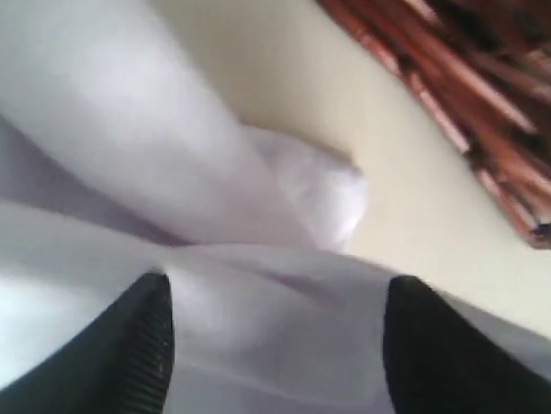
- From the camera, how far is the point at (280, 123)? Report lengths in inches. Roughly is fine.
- I'd estimate 8 in.
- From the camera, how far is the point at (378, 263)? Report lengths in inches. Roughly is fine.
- I'd estimate 9 in.
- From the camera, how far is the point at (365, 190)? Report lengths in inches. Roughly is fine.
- I'd estimate 8 in.
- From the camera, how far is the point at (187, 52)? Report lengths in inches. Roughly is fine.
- I'd estimate 7 in.
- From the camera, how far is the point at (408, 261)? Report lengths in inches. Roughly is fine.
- I'd estimate 9 in.
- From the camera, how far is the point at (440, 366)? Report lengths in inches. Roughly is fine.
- I'd estimate 4 in.
